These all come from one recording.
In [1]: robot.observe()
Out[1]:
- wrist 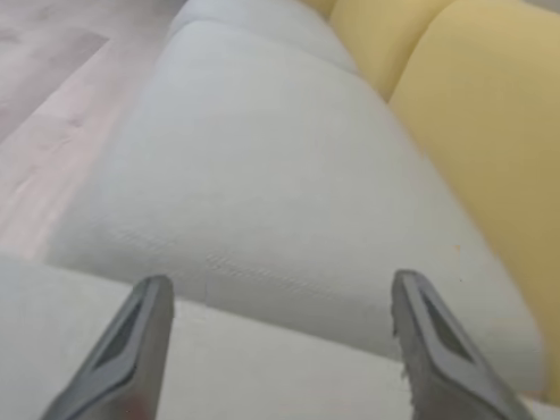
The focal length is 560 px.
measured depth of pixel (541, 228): 796 mm
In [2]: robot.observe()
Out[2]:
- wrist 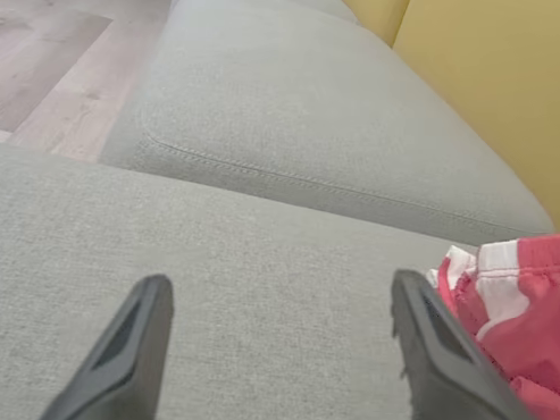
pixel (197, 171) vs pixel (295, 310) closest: pixel (295, 310)
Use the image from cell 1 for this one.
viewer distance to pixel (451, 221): 795 mm
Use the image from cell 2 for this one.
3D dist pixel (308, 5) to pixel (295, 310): 1519 mm
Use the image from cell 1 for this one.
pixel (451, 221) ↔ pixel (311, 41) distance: 1116 mm
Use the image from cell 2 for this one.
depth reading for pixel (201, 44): 873 mm
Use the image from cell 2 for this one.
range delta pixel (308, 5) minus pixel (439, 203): 1038 mm
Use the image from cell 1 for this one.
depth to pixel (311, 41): 1760 mm
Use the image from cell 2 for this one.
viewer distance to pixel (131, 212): 363 mm
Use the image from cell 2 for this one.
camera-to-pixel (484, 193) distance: 677 mm
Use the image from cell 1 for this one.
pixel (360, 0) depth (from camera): 2206 mm
